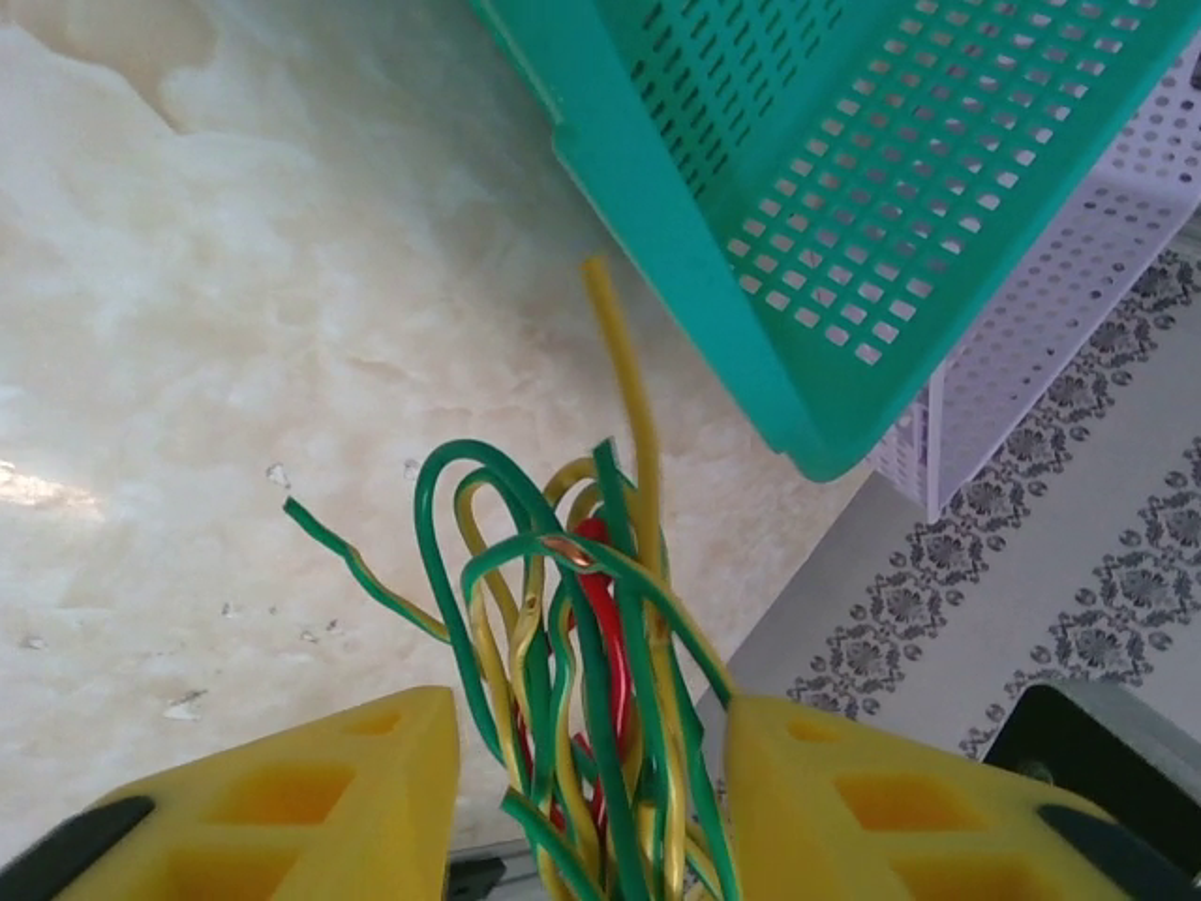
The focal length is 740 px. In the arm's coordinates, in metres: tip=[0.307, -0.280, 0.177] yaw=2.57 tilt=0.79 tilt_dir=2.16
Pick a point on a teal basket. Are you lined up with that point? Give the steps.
Teal basket: pixel (822, 173)
Going straight down, the gripper lands at: (154, 273)
Gap right in the image: about 0.239 m
Gap up in the image: about -0.028 m (measured parallel to the ground, though from here the point appears above the landing spot)
Image right, in the arm's axes = (cos(yaw), sin(yaw)) = (cos(2.57), sin(2.57)) = (-0.841, 0.541)
Image up, in the arm's axes = (-sin(yaw), cos(yaw)) = (-0.541, -0.841)
Move = gap right * image right + gap up * image up = 0.239 * (-0.841, 0.541) + (-0.028) * (-0.541, -0.841) = (-0.186, 0.153) m
Target = tip + move = (0.307, -0.280) + (-0.186, 0.153) = (0.121, -0.127) m
Length of the move = sqrt((-0.186)^2 + 0.153^2) = 0.241 m
Lined up (within 0.02 m)? 0.241 >= 0.02, so no
